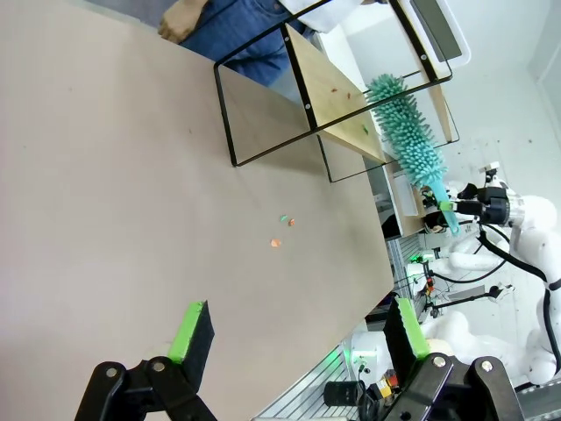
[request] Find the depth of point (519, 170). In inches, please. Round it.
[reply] 106 in.
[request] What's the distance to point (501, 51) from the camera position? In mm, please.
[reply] 2370 mm.
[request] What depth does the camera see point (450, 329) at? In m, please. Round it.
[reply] 0.84 m.
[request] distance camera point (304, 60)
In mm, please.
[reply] 461 mm.
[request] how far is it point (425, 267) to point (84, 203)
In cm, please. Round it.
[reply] 214 cm.
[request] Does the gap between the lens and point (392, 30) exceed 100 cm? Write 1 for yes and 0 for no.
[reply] 1
